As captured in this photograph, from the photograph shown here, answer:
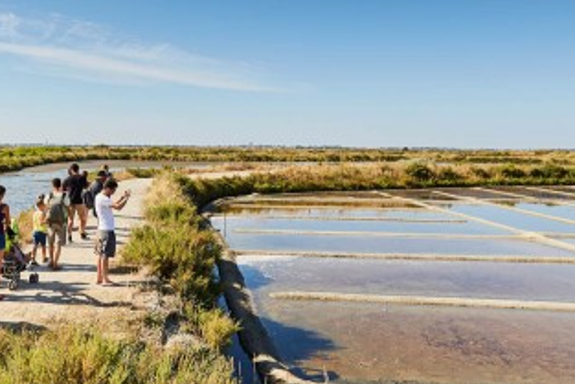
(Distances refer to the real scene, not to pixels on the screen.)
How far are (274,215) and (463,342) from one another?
14.7m

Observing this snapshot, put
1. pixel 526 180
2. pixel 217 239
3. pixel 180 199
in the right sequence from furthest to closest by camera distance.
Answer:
1. pixel 526 180
2. pixel 180 199
3. pixel 217 239

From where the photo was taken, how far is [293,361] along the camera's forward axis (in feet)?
27.8

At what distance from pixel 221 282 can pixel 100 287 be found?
128 inches

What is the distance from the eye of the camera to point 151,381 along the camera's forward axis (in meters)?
5.03

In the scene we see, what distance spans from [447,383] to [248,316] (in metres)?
3.31

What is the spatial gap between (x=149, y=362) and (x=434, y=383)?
4172mm

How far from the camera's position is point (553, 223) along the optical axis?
24580 millimetres

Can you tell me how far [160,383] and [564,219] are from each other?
2407 centimetres

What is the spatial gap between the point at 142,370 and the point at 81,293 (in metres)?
4.20

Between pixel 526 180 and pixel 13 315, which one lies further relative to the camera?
pixel 526 180

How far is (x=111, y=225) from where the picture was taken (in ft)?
30.0

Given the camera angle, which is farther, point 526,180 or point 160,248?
point 526,180

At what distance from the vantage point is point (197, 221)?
1633cm

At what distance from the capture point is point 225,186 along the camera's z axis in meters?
31.5

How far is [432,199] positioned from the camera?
109 ft

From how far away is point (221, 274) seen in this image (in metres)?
12.7

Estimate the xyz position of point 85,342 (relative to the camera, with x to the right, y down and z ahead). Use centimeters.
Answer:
(-203, 151, 512)

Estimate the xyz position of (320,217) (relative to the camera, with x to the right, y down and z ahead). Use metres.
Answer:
(1.18, 1.07, 24.06)

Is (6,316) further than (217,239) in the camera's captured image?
No

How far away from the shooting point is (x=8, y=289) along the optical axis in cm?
876

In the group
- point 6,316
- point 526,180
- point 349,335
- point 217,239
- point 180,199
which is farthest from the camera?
point 526,180

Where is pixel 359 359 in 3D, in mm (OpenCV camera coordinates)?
(946, 2478, 8699)
